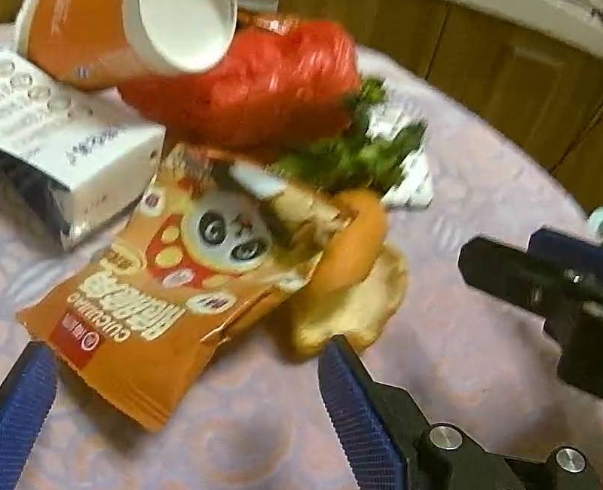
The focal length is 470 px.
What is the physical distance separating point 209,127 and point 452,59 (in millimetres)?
456

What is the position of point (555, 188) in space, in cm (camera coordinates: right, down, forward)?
(20.8, -4.2, 33.3)

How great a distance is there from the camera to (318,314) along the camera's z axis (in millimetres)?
158

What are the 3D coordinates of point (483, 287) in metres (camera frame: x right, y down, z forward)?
(0.064, 0.015, 0.153)

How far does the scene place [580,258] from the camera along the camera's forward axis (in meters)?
0.18

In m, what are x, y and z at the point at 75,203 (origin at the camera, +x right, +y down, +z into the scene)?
(-0.076, -0.014, 0.144)

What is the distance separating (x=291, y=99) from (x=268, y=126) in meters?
0.02

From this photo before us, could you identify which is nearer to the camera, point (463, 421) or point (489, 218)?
point (463, 421)

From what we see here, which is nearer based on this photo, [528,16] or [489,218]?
[489,218]

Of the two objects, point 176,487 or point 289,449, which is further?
point 289,449

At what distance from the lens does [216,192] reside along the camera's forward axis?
169 millimetres

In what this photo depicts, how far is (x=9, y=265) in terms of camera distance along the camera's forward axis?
5.92 inches

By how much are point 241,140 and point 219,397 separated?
0.11 metres

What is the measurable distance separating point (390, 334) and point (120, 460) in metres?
0.12

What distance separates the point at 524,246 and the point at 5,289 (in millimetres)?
268

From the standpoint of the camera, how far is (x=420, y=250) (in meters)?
0.23

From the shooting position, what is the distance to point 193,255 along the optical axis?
155 millimetres

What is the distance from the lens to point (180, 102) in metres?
0.20

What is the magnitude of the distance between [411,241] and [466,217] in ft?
0.17

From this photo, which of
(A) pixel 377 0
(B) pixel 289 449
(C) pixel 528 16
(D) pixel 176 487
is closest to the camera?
(D) pixel 176 487

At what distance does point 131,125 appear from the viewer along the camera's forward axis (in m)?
0.17

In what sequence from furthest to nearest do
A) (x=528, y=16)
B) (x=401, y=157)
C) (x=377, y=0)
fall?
(x=528, y=16)
(x=377, y=0)
(x=401, y=157)

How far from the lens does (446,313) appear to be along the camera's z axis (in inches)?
8.04
